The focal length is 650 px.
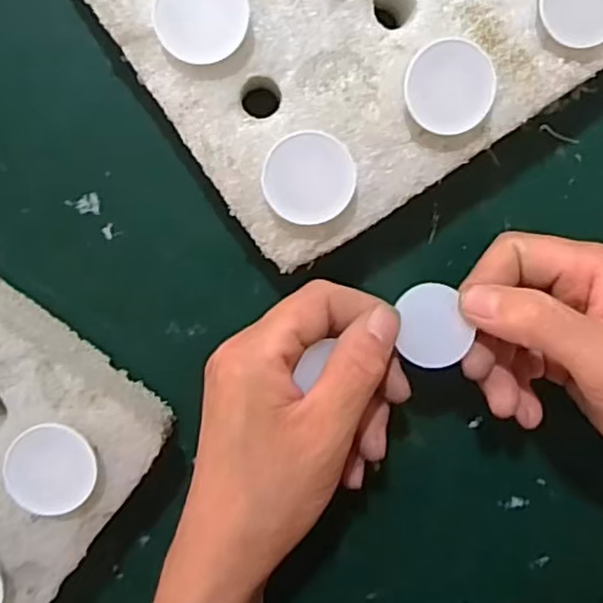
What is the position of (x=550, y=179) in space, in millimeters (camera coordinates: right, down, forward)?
(113, -56, 294)

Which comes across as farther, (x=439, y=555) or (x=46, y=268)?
(x=439, y=555)

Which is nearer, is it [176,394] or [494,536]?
[176,394]

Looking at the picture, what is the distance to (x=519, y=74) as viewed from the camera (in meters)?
0.25

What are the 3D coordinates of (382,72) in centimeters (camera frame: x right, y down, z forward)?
(3.1, -8.8, 24.4)

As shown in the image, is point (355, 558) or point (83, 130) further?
point (355, 558)

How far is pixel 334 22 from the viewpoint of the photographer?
0.24 meters

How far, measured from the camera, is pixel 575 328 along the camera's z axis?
23.0cm

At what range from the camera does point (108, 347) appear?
0.29 m

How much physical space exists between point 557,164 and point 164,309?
18.9cm

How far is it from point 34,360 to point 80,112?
10.7 centimetres

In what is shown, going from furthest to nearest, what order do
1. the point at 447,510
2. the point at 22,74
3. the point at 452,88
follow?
the point at 447,510
the point at 22,74
the point at 452,88

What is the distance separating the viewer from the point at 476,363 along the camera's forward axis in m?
0.26

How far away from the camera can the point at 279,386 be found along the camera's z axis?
0.779 ft

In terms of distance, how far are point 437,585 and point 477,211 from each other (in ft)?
0.60

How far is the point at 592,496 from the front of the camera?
12.76 inches

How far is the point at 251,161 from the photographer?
24.7 cm

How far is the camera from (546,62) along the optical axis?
0.814 feet

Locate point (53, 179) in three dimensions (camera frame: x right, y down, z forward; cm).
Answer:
(-10.8, -5.3, 28.0)

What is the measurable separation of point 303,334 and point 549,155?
0.14 meters

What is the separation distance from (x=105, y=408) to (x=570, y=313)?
18.0 cm

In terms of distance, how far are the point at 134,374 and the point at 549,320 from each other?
0.18 metres

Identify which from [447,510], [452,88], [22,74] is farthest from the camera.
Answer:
[447,510]
